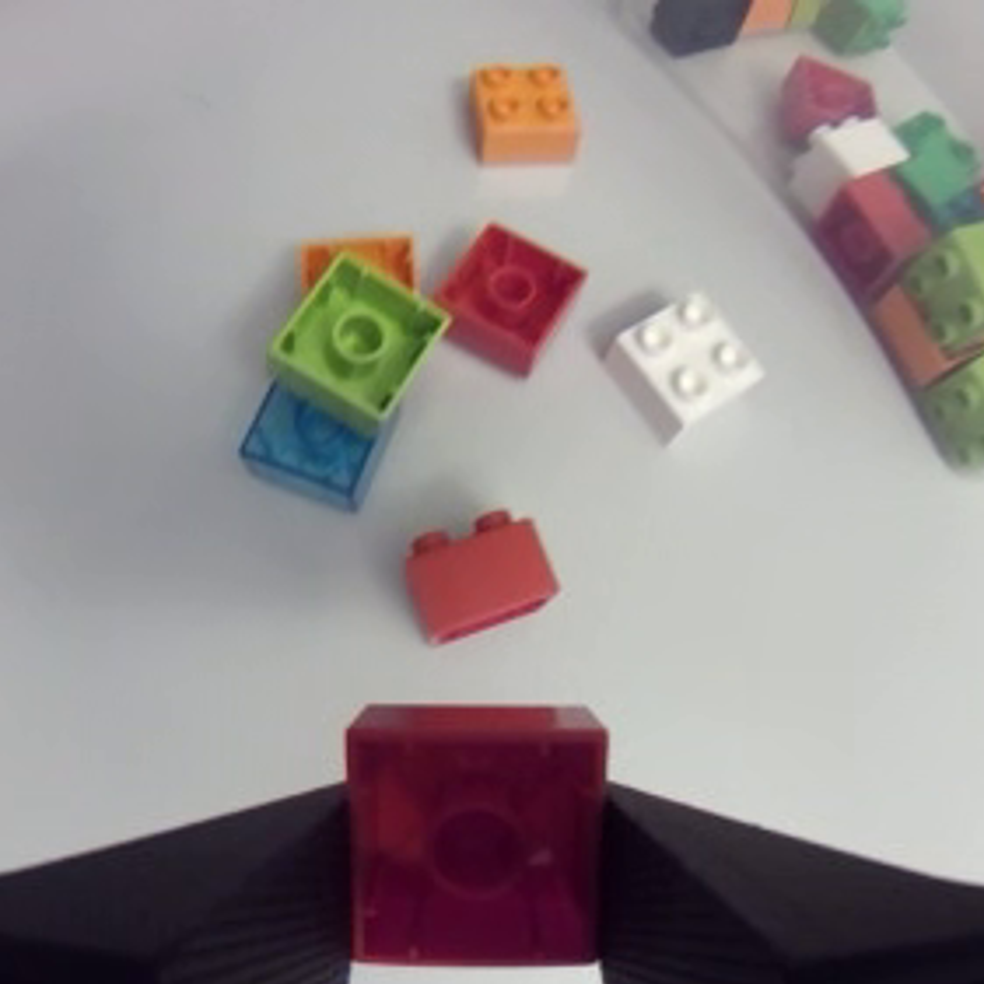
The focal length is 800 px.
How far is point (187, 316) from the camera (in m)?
0.22
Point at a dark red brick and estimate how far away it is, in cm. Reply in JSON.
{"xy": [477, 831], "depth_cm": 9.3}
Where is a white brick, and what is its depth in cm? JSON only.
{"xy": [684, 362], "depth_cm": 20.9}
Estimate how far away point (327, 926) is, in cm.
8.2
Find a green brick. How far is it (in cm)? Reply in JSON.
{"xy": [362, 337], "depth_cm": 18.8}
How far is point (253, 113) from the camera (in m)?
0.23
